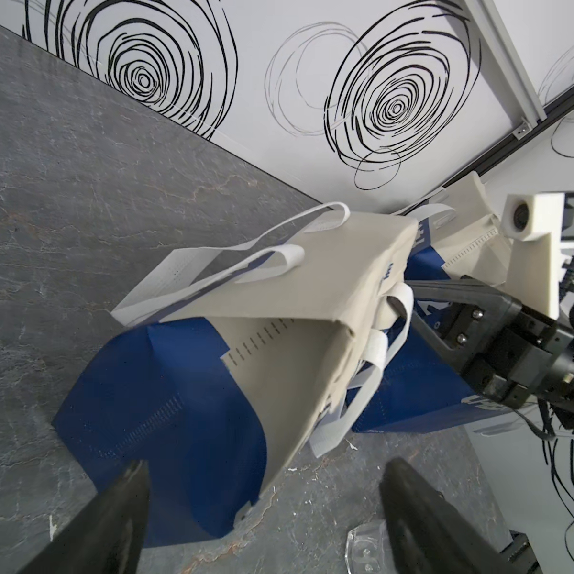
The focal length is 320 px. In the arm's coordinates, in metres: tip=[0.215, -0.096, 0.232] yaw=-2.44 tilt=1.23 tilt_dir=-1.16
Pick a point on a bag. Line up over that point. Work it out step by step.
Bag: at (418, 409)
Going straight down, the gripper lands at: (69, 522)
Offset right in the picture ≈ 0.345 m
Offset up in the picture ≈ 0.118 m
Picture right, in the arm's axes = (cos(yaw), sin(yaw)) = (cos(-2.44), sin(-2.44)) = (-0.764, -0.645)
Picture up, in the arm's axes = (-sin(yaw), cos(yaw)) = (0.645, -0.764)
Move = offset right · picture right + offset up · picture up = 0.345 · (-0.764, -0.645) + 0.118 · (0.645, -0.764) = (-0.187, -0.313) m
New position = tip + move = (0.215, -0.096) + (-0.187, -0.313) = (0.028, -0.409) m
Distance to move = √((-0.187)² + (-0.313)²) = 0.365 m
Lined up to begin with (within 0.02 m)? 0.365 ≥ 0.02, so no
